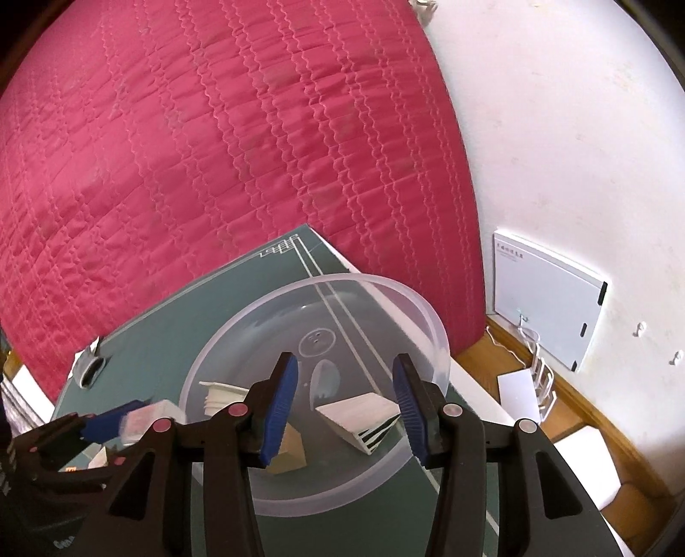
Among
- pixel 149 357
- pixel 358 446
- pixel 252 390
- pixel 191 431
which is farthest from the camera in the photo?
pixel 149 357

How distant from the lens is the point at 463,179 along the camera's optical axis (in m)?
0.656

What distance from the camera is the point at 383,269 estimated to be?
676 millimetres

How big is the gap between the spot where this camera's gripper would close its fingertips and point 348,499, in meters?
0.071

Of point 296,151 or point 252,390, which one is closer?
point 252,390

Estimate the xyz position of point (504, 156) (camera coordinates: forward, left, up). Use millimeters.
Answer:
(527, -419, 347)

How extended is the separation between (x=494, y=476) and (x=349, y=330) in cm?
17.9

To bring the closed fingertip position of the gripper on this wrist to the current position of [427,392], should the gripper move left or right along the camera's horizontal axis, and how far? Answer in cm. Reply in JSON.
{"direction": "right", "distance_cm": 3.0}

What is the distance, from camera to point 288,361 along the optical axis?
10.9 centimetres

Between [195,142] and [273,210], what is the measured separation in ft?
0.780

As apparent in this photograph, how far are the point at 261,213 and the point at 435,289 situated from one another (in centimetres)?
53.8

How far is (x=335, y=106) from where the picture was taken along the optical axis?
0.481m

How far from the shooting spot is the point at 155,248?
481 millimetres

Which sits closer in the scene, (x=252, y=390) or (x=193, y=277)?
(x=252, y=390)

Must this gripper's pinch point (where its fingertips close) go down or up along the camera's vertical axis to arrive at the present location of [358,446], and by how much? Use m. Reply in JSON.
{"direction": "down", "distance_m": 0.058}

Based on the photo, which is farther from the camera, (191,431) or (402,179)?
(402,179)

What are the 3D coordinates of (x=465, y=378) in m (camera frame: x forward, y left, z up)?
(0.167, -0.087, -0.063)

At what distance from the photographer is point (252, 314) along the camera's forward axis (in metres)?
0.267

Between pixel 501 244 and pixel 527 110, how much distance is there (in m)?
0.420

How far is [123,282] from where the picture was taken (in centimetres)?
47.1

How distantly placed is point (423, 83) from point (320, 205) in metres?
0.432

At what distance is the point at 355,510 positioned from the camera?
115mm

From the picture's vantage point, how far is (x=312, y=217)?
22.58 inches

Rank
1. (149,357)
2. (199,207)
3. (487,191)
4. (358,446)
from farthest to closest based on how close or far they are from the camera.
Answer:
(487,191), (199,207), (149,357), (358,446)

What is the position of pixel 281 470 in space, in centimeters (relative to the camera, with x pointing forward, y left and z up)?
(14.2, 4.1, -12.0)

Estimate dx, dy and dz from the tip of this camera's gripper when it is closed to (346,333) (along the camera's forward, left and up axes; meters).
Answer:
(0.116, -0.002, -0.004)

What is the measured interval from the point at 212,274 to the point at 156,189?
23.4 centimetres
